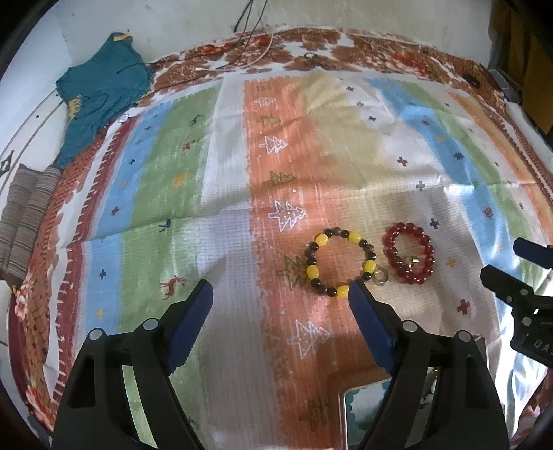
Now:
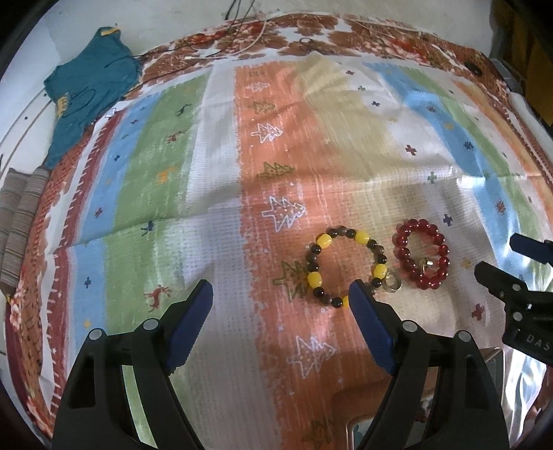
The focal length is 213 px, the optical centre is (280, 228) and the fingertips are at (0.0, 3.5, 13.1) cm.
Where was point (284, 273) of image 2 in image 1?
[286, 266]
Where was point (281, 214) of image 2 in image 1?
[284, 216]
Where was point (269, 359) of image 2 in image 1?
[272, 339]
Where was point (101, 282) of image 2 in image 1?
[116, 273]
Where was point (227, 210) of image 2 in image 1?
[238, 211]
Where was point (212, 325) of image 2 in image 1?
[222, 309]
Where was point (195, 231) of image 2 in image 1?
[210, 229]
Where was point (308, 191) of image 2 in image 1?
[308, 197]
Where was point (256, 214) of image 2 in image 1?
[264, 215]
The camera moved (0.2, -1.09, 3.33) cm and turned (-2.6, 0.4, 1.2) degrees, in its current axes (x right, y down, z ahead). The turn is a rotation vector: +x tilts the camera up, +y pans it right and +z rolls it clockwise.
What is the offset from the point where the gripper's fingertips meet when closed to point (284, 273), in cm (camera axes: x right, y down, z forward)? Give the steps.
Match in image 1: (286, 266)
Lens distortion: small
Corrected for the turn = (286, 266) rotated by (2.6, -0.4, -1.2) degrees = (285, 256)
Shift in y = 256 - 273 = -17 px
Pixels from centre = 256 - 228 = 28 px
Depth = (focal length × move down - pixels from centre × move ahead) / shift = (213 × (-1.09) - 28 × 3.33) / (-17) = (-232.17 - 93.24) / (-17) = -325.41 / (-17) = 19.1 cm
Right of the camera = (x - centre x) × depth / focal length = (284 - 280) × 19.1 / 213 = 0.4 cm
Down from the camera = (y - centre y) × depth / focal length = (273 - 228) × 19.1 / 213 = 4.0 cm
From the fingertips = (right, down, depth) - fingertips = (0.4, 4.0, 19.1) - (0.0, 3.5, 13.1) = (0.4, 0.5, 6.0) cm
Would the fingertips close on that exact spot? no
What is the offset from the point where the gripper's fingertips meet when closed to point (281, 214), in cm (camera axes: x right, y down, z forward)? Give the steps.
Match in image 1: (284, 216)
Lens distortion: small
Corrected for the turn = (284, 216) rotated by (2.6, -0.4, -1.2) degrees = (282, 206)
Shift in y = 206 - 214 = -8 px, too small to triangulate
Estimated depth ≈ 21.1 cm
Right of the camera = (x - centre x) × depth / focal length = (281 - 280) × 21.1 / 213 = 0.1 cm
Down from the camera = (y - centre y) × depth / focal length = (214 - 228) × 21.1 / 213 = -1.4 cm
From the fingertips = (right, down, depth) - fingertips = (0.1, -1.4, 21.1) - (0.0, 3.5, 13.1) = (0.1, -4.9, 8.0) cm
Would the fingertips close on that exact spot? no
